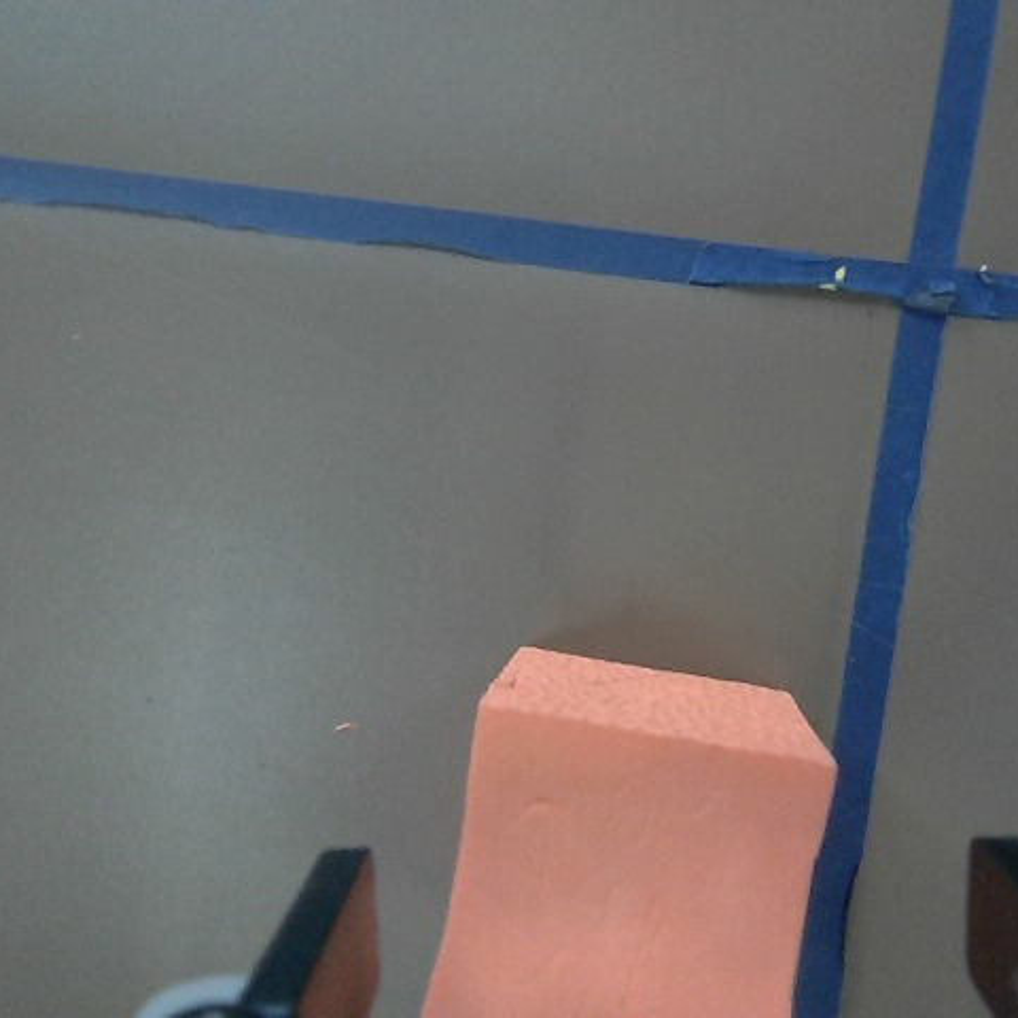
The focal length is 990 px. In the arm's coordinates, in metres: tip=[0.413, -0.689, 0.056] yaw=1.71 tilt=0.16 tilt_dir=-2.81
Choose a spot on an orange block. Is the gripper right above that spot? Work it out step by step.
Orange block: at (645, 806)
Going straight down, the gripper lands at: (665, 867)
Error right in the picture ≈ -0.003 m
Error up in the picture ≈ 0.012 m
Picture right, in the arm's axes = (cos(yaw), sin(yaw)) = (cos(1.71), sin(1.71)) = (-0.139, 0.990)
Picture up, in the arm's axes = (-sin(yaw), cos(yaw)) = (-0.990, -0.139)
Move = error right * picture right + error up * picture up = -0.003 * (-0.139, 0.990) + 0.012 * (-0.990, -0.139) = (-0.011, -0.005) m
Target = tip + move = (0.413, -0.689) + (-0.011, -0.005) = (0.402, -0.694) m
Distance to move = sqrt((-0.011)^2 + (-0.005)^2) = 0.012 m
Lined up (within 0.02 m)? 0.012 < 0.02, so yes
